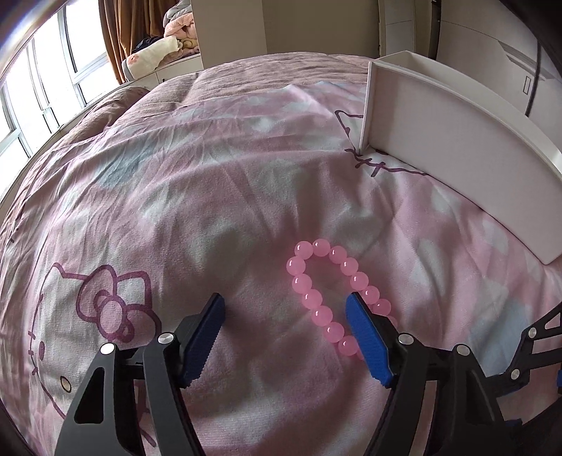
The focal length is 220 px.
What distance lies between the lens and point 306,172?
16.5 cm

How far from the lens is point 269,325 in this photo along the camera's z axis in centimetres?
11.4

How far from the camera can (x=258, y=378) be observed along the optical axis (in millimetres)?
96

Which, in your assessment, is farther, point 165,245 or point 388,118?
point 388,118

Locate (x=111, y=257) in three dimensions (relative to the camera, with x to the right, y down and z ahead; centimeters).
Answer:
(-12.5, 1.2, 12.0)

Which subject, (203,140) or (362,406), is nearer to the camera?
(362,406)

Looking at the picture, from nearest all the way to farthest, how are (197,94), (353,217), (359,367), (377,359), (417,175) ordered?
(377,359)
(359,367)
(353,217)
(417,175)
(197,94)

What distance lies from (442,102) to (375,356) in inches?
7.25

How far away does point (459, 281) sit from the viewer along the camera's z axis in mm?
123

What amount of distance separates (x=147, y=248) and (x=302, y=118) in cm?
19.8

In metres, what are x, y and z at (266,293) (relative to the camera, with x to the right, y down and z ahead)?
(-0.010, 0.030, 0.124)

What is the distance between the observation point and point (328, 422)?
3.23 inches

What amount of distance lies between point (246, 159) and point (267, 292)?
114 mm

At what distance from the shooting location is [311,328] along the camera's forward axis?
116 mm

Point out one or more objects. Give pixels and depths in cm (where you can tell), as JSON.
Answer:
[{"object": "pink bead bracelet", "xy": [318, 288]}, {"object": "white box", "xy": [457, 154], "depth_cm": 13.5}]

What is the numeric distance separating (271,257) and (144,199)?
0.120m

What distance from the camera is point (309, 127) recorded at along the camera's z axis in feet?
0.657

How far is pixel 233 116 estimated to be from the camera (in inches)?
9.10
